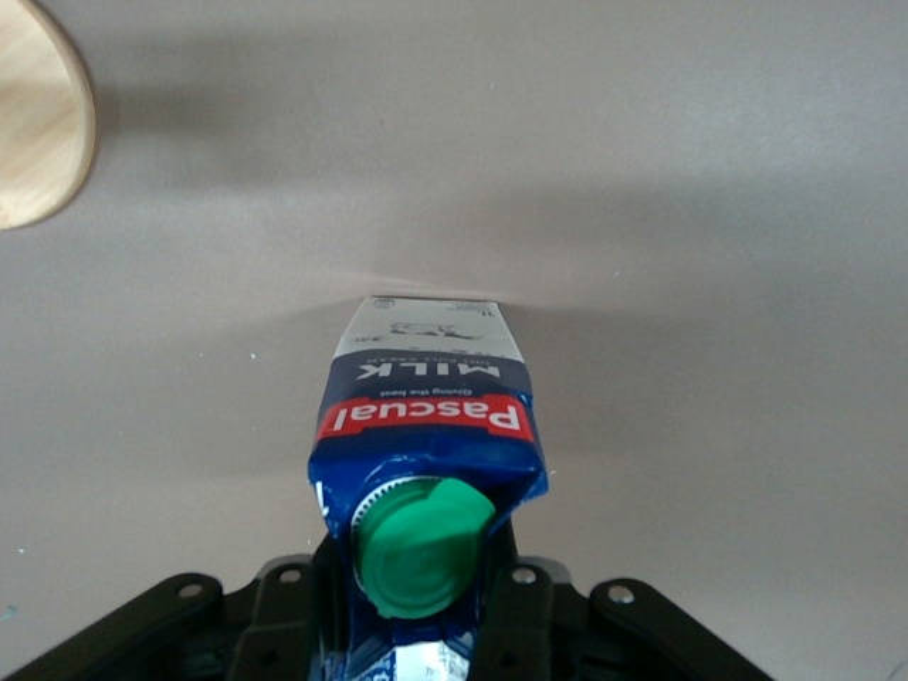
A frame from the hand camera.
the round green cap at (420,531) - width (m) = 0.029
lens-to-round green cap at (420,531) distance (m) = 0.130
